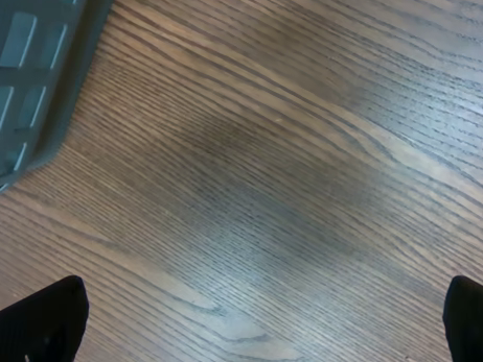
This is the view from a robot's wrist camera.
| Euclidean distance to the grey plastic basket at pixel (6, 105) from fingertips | 0.168 m. |
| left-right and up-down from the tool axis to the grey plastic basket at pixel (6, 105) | 0.131 m left; 0.028 m up. |
